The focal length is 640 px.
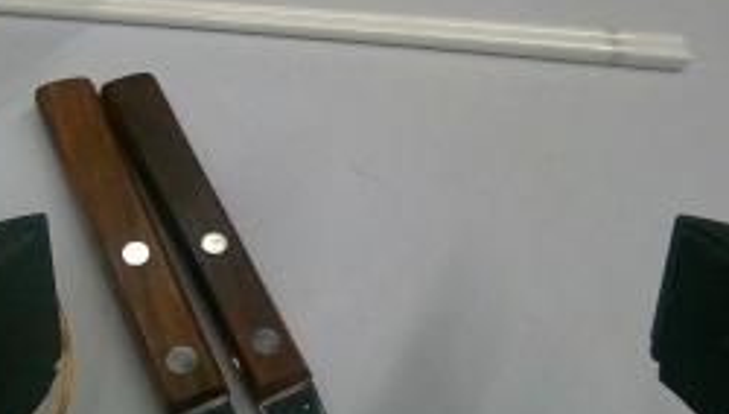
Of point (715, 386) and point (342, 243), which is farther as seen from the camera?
point (342, 243)

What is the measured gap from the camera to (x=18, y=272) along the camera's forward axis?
70mm

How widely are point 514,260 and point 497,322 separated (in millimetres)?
20

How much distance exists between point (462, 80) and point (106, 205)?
126 millimetres

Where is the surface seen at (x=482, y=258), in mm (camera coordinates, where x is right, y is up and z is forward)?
(31, -14, 173)

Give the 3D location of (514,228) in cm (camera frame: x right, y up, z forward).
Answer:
(4.1, -0.6, 18.2)

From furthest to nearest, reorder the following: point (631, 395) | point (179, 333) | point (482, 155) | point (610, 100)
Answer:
point (610, 100), point (482, 155), point (631, 395), point (179, 333)

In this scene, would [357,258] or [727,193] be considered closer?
[357,258]

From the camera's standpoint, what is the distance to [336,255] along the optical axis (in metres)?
0.163

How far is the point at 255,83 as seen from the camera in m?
0.195

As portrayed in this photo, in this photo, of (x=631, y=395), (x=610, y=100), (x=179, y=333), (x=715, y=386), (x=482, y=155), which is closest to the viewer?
(x=715, y=386)

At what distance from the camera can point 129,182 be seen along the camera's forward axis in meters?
0.150

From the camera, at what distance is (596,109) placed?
22.3 cm

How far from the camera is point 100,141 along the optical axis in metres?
0.155

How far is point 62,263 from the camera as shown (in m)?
0.144

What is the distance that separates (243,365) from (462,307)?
0.192ft

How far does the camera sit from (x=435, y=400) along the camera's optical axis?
14.6 centimetres

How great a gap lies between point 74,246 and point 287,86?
83 millimetres

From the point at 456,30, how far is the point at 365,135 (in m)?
0.063

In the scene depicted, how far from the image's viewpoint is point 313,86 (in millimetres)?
200

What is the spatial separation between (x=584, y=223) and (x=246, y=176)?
9.8 centimetres

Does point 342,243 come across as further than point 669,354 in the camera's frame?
Yes

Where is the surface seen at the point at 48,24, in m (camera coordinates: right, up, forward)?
(-0.101, 0.058, 0.191)
